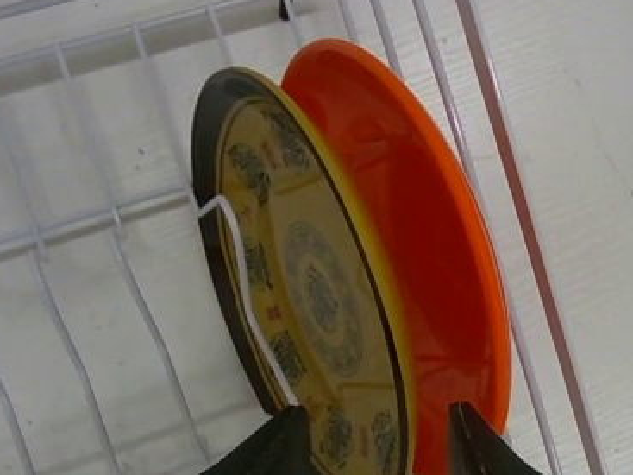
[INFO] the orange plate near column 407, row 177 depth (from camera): 7in
